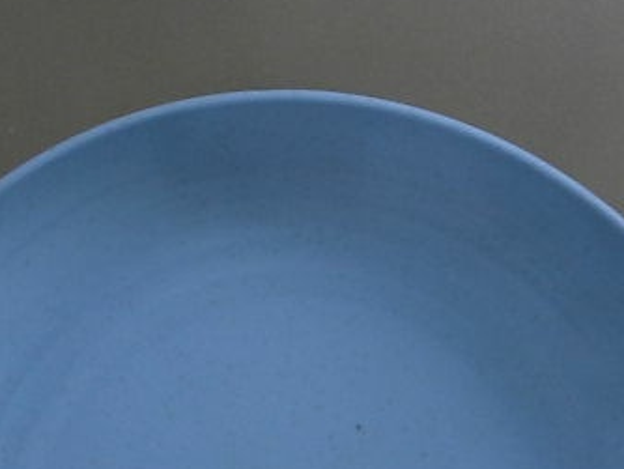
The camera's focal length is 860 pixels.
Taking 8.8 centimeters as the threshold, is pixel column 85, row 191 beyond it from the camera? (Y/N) Y.
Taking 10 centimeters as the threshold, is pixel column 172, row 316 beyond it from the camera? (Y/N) Y.
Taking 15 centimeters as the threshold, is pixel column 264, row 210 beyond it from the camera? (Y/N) Y.
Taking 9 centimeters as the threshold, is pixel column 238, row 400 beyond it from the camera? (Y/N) Y.
